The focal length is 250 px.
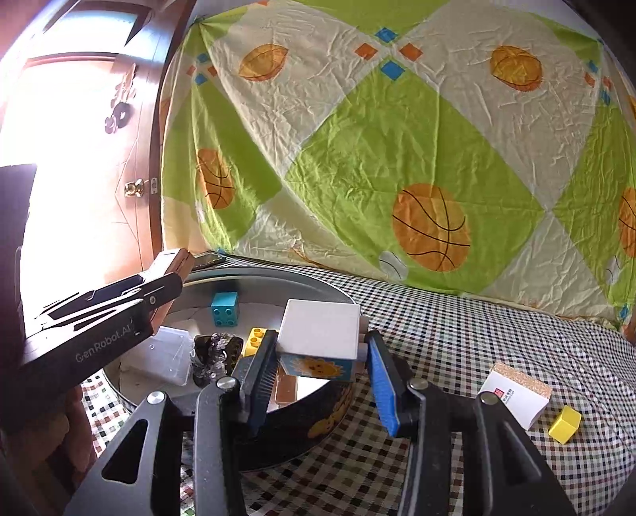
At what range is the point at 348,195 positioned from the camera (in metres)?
0.45

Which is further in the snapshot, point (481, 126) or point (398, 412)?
point (481, 126)

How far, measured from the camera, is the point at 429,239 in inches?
16.31

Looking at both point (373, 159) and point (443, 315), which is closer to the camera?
point (443, 315)

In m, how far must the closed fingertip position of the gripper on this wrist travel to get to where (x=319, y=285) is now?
0.18

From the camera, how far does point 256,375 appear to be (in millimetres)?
79

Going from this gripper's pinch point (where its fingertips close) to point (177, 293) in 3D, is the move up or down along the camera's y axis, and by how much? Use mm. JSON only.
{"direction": "up", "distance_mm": 22}

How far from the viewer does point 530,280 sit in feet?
1.15

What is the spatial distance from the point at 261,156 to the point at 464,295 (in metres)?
0.54

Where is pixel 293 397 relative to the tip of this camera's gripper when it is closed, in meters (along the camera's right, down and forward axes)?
(-0.023, 0.062, 0.046)

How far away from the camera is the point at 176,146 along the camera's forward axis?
0.56 m

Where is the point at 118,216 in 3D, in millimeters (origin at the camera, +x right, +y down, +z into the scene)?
(-857, -242, 751)

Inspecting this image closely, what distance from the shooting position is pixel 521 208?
0.32 m

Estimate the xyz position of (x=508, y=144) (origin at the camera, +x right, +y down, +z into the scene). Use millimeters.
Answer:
(338, -233, 295)

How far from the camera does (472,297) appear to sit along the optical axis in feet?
1.40

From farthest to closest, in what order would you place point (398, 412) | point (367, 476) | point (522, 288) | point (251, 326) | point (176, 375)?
point (522, 288), point (251, 326), point (176, 375), point (367, 476), point (398, 412)

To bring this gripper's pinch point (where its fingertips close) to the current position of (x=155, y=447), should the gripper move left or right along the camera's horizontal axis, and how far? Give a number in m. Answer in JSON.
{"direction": "left", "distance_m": 0.045}

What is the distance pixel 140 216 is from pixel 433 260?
0.90 metres

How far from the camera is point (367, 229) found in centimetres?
46.3

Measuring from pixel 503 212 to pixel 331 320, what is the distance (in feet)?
1.37

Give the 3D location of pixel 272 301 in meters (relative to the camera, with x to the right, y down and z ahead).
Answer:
(-0.072, 0.042, 0.357)

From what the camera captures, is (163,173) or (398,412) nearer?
(398,412)

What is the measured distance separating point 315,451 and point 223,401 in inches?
5.38

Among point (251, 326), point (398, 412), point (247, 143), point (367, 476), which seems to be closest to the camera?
point (398, 412)

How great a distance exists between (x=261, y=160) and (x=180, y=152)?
0.980 feet

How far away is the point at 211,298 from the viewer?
13.19 inches

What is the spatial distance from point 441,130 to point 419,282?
0.981 feet
